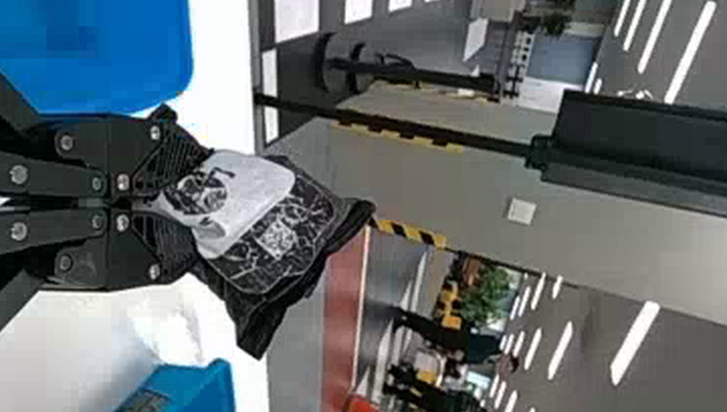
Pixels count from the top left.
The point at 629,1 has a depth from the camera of 9.18 m.
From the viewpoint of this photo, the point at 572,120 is 1.47 m away.
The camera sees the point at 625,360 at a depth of 4.43 m.
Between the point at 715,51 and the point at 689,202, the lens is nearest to the point at 689,202.
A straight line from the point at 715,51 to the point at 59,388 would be 5.89 m long.
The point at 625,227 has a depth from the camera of 2.22 m.
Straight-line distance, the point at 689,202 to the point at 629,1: 9.84 m.
